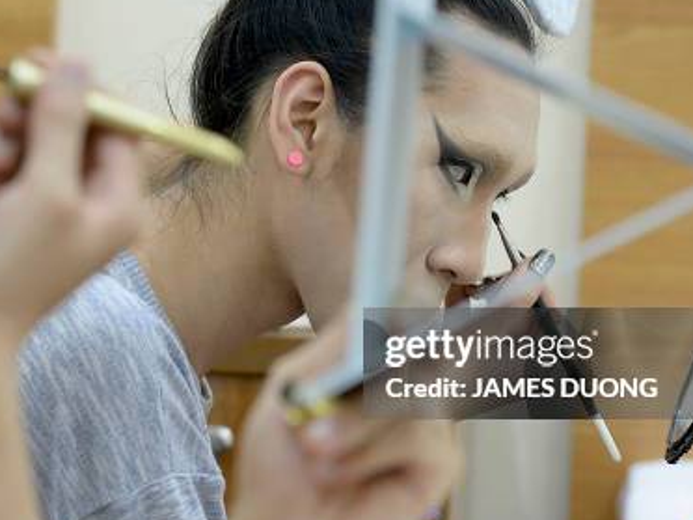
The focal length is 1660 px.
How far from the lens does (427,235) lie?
1.07 meters

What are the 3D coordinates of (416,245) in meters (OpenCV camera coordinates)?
(0.04, -0.01, 1.07)

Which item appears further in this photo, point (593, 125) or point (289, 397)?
point (593, 125)

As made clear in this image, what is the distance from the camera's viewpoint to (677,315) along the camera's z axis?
2.41m

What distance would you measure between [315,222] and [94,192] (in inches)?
22.5

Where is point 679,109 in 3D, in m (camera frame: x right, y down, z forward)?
(0.51, -0.23, 2.57)

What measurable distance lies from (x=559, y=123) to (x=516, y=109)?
1.56 meters

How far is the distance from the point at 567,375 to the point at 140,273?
0.33m

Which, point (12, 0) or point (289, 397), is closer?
point (289, 397)

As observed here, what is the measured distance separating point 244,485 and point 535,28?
67 cm

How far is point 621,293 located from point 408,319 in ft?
6.36

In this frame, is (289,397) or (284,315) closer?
(289,397)

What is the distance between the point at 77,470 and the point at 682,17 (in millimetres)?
1815

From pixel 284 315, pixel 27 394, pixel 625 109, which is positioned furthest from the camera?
pixel 284 315

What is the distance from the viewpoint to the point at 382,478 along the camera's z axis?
23.5 inches

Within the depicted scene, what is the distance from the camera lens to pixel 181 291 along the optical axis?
1.14 meters

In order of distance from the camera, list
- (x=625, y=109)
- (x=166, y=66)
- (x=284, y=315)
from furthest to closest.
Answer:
(x=166, y=66) > (x=284, y=315) > (x=625, y=109)

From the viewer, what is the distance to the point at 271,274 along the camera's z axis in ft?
3.83

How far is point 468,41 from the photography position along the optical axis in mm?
479

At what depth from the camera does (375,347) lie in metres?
0.62

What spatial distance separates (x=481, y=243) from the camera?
1120 millimetres

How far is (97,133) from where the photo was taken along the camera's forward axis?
0.56 meters

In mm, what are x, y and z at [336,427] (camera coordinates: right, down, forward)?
(-3, 56, 553)
